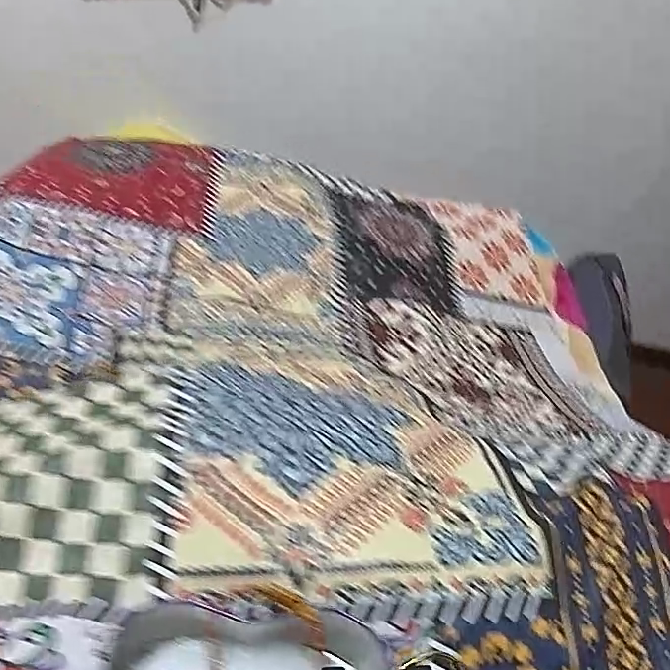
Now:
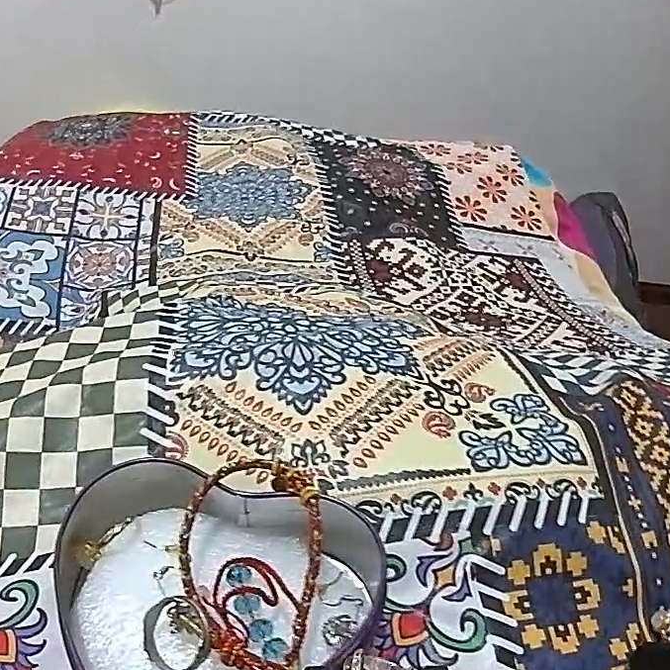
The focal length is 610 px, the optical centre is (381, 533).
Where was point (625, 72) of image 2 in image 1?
[642, 137]
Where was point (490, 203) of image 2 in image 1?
[492, 271]
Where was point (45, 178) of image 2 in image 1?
[67, 202]
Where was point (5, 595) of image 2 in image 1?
[25, 636]
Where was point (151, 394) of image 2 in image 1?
[163, 466]
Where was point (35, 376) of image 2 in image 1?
[56, 432]
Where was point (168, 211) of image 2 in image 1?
[184, 250]
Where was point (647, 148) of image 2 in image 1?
[655, 214]
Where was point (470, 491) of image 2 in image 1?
[434, 584]
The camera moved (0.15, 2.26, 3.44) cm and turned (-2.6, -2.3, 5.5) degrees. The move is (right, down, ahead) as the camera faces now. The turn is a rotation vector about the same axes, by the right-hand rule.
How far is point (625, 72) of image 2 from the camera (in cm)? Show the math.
Same point in image 1: (642, 137)
Lens distortion: too large to triangulate
Depth by eye ≈ 114.7 cm
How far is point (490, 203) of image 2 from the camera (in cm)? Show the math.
Same point in image 1: (492, 271)
Lens distortion: too large to triangulate
Depth by eye ≈ 62.2 cm
